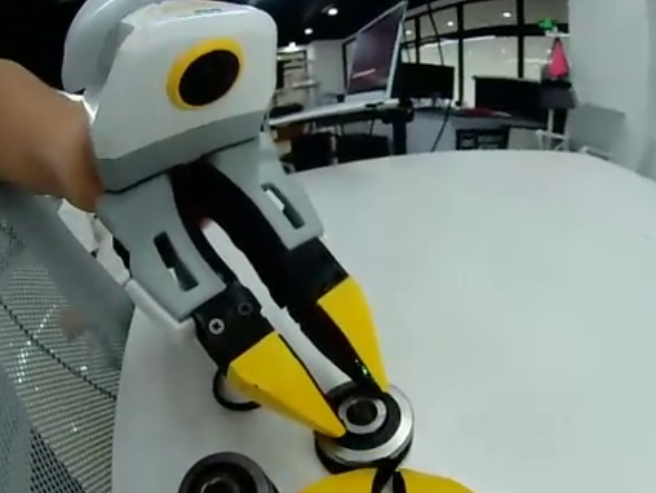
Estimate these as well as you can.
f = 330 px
Checking the small silver metal wheel at pixel 367,415 against pixel 558,361, the farther from the camera turns out to be pixel 558,361.
Of pixel 559,344 and pixel 150,211, the camera is farther from pixel 559,344.
The distance from the camera to pixel 441,364 comes out to 15.9 cm.
The camera depth at pixel 305,318 is 13.6 cm.
The segment joining the small silver metal wheel at pixel 367,415 and pixel 559,344 has a length of 13.1 cm.
Looking through the camera, pixel 596,111 is about 147.4 cm away.
